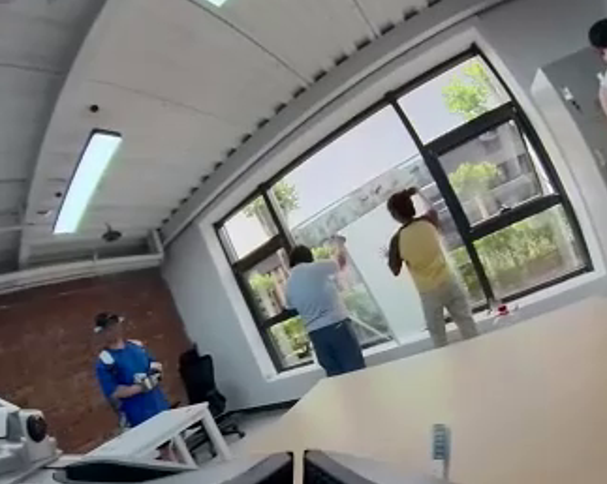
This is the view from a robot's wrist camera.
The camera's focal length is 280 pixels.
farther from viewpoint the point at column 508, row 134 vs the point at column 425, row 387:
The point at column 508, row 134
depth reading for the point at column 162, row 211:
3.27 m
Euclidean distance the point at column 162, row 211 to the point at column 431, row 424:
3.52 m
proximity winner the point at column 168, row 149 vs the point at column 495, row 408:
The point at column 495, row 408
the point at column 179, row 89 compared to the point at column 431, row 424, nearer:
The point at column 431, row 424
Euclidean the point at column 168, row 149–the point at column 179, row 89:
0.65 m
